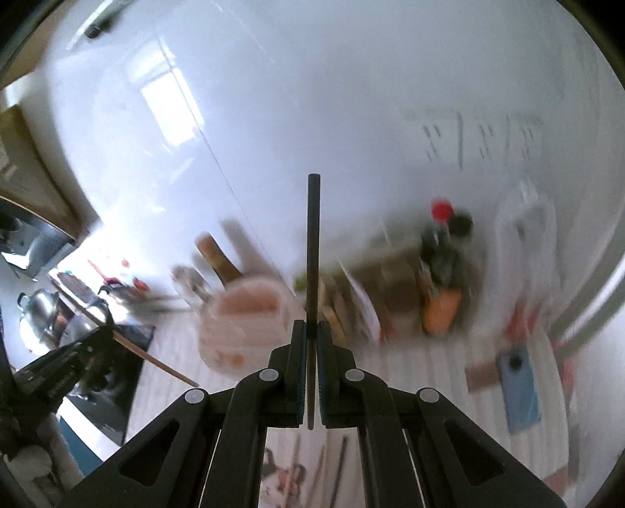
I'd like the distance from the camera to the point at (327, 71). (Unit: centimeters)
21 cm, roughly.

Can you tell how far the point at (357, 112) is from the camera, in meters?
Looks like 0.25 m.

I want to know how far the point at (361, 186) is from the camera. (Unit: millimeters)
330 mm or so.

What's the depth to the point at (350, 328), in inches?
Roughly 16 in from the viewpoint.

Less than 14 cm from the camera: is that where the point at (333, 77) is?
No

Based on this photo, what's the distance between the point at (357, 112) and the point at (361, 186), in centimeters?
That's roughly 11 cm.

